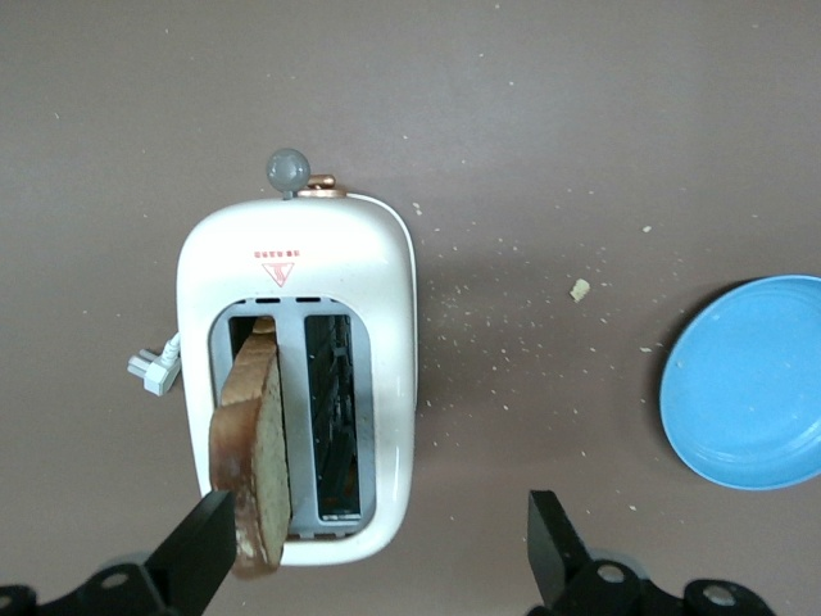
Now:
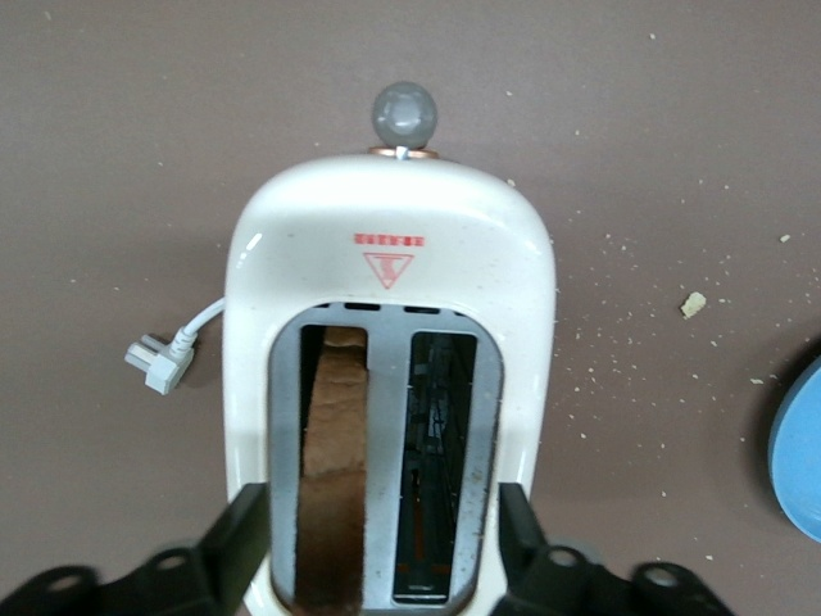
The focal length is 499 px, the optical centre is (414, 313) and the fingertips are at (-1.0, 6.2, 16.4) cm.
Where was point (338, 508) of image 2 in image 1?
[240, 420]
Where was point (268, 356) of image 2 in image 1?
[208, 340]
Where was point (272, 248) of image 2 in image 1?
[201, 266]
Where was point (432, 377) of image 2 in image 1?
[348, 357]
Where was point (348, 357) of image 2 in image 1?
[265, 338]
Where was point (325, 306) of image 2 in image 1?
[242, 302]
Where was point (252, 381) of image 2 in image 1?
[198, 360]
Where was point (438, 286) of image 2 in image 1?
[314, 282]
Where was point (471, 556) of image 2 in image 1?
[370, 479]
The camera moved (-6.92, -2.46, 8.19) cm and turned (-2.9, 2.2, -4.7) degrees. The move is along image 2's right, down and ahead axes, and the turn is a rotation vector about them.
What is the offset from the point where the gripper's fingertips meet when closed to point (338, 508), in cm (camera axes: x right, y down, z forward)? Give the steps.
Match in image 1: (240, 420)
Lens distortion: small
Corrected for the turn = (240, 420) rotated by (2.9, -2.2, 4.7) degrees = (213, 380)
Disparity in y = 380 - 508 = -128 px
Pixels from centre = 380 - 313 = 67 px
Depth = (focal length × move down - pixels from centre × move ahead) / disparity = (499 × (-2.46) - 67 × 8.19) / (-128) = (-1227.54 - 548.73) / (-128) = -1776.27 / (-128) = 13.9 cm
Right of the camera = (x - centre x) × depth / focal length = (338 - 414) × 13.9 / 499 = -2.1 cm
Down from the camera = (y - centre y) × depth / focal length = (508 - 313) × 13.9 / 499 = 5.4 cm
Offset = (right, down, depth) - fingertips = (-2.1, 5.4, 13.9) - (-1.0, 6.2, 16.4) = (-1.1, -0.8, -2.5) cm
Between the fingers? yes
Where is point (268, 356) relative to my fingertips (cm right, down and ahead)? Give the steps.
Match in image 1: (208, 340)
Lens distortion: small
Corrected for the turn = (208, 340) rotated by (2.9, -2.2, 4.7) degrees = (185, 297)
Disparity in x = 185 - 268 = -83 px
Pixels from centre = 185 - 414 = -229 px
Depth = (focal length × move right - pixels from centre × move ahead) / disparity = (499 × (-6.92) - (-229) × 8.19) / (-83) = (-3453.08 - (-1875.51)) / (-83) = -1577.57 / (-83) = 19.0 cm
Right of the camera = (x - centre x) × depth / focal length = (268 - 414) × 19.0 / 499 = -5.6 cm
Down from the camera = (y - centre y) × depth / focal length = (356 - 313) × 19.0 / 499 = 1.6 cm
Offset = (right, down, depth) - fingertips = (-5.6, 1.6, 19.0) - (-1.0, 6.2, 16.4) = (-4.6, -4.6, 2.6) cm
Between the fingers? no
